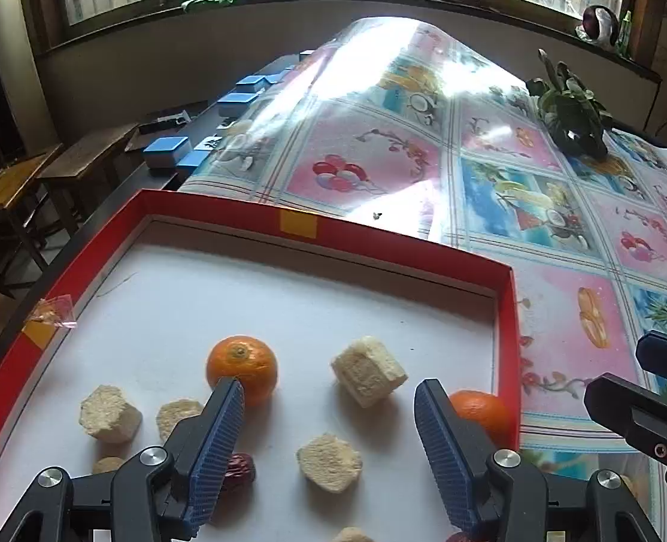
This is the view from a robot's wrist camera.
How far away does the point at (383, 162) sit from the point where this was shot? 0.323 meters
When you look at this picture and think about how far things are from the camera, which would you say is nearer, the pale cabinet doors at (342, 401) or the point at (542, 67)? can't see any pale cabinet doors
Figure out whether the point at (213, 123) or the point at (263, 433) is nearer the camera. the point at (263, 433)
